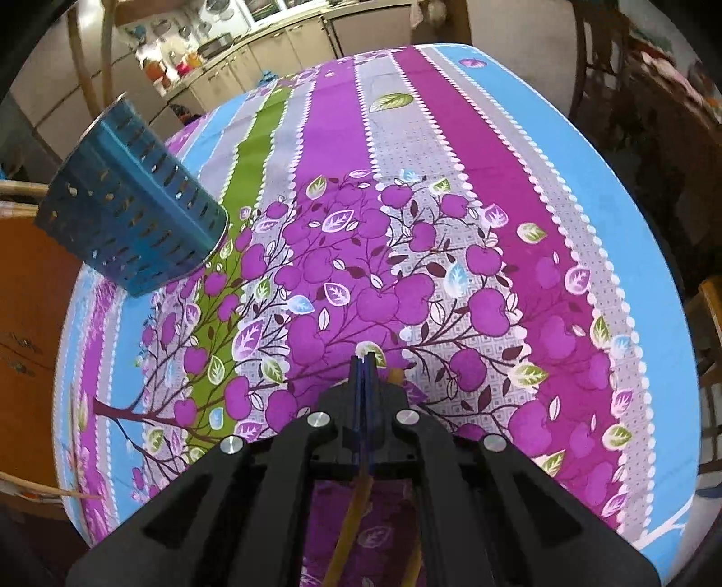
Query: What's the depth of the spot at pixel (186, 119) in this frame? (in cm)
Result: 108.2
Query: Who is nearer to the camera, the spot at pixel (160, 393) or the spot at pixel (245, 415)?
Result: spot at pixel (245, 415)
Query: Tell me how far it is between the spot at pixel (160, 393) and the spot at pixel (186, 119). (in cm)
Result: 166.4
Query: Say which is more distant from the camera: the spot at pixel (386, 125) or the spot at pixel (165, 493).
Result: spot at pixel (386, 125)
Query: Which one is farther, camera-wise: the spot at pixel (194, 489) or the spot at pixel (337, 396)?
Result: spot at pixel (337, 396)
